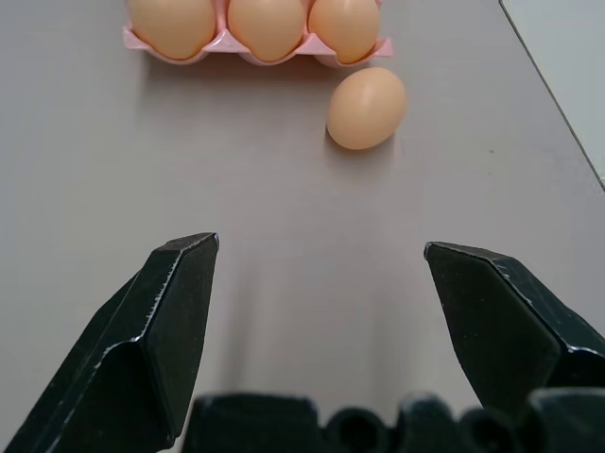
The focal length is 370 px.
Question: Give me the depth of the spot at pixel (x=146, y=411). I need it in cm. Reply in plain English.
Answer: Somewhere near 6.4cm.

Question: Give me the depth of the spot at pixel (x=135, y=88). I need it in cm. Reply in plain English.
Answer: Somewhere near 19.3cm.

Question: Give me the depth of the spot at pixel (x=371, y=189). I need it in cm. Reply in plain English.
Answer: Somewhere near 19.8cm.

Question: Give me the depth of the spot at pixel (x=448, y=296). I need it in cm. Reply in plain English.
Answer: Somewhere near 9.1cm.

Question: Give me the depth of the spot at pixel (x=373, y=16). I need it in cm. Reply in plain English.
Answer: Somewhere near 18.9cm.

Question: Give me the depth of the spot at pixel (x=230, y=159). I need it in cm. Reply in plain English.
Answer: Somewhere near 19.2cm.

Question: camera to the spot at pixel (x=294, y=159) distance pls
I need it in cm. Reply in plain English.
Answer: Maybe 19.7cm.

Question: Can you measure the spot at pixel (x=230, y=159) to the spot at pixel (x=371, y=189)? I need it in cm. Reply in plain English.
Answer: approx 7.6cm

